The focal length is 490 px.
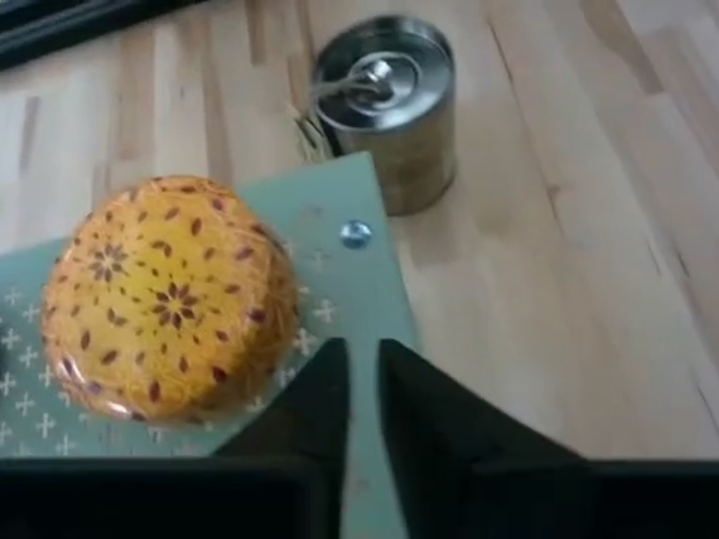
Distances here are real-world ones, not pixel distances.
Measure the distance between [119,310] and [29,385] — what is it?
77mm

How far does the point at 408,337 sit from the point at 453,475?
76 mm

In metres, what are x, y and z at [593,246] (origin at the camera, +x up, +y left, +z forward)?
(0.014, -0.137, 0.296)

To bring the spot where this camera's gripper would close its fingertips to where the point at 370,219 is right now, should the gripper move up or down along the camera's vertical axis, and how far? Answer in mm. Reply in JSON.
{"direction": "up", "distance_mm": 36}

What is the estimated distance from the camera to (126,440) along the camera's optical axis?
14.2 cm

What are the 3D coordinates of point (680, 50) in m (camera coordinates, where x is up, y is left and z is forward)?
(0.144, -0.209, 0.335)

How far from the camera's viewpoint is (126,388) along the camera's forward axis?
0.104 metres

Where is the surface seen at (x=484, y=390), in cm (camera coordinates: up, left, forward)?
(-6.7, -6.9, 27.6)

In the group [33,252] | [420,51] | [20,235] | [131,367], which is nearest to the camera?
[131,367]

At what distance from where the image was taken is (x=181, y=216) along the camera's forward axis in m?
0.115

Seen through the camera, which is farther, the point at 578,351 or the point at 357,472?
the point at 578,351

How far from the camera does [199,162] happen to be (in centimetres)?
36.8

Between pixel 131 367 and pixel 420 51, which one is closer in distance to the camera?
pixel 131 367

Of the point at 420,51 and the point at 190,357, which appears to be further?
the point at 420,51

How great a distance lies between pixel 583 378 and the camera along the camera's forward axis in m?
0.271

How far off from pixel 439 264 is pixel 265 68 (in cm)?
22.1

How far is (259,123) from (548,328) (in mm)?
251

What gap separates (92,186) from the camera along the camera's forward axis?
377mm

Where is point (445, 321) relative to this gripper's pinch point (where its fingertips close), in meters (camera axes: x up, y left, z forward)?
(-0.011, -0.050, 0.184)

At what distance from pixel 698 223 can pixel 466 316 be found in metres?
0.141

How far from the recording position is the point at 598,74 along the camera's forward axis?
0.338 m

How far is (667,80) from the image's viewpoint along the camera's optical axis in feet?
1.078

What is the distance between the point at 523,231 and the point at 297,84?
0.206 meters

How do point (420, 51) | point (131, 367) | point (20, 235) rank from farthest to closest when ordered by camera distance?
point (20, 235), point (420, 51), point (131, 367)

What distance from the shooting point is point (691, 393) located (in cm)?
26.1

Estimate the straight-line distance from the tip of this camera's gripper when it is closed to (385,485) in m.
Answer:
0.040

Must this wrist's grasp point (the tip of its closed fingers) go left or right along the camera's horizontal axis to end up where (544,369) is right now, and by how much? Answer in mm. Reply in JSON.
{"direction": "right", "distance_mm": 100}
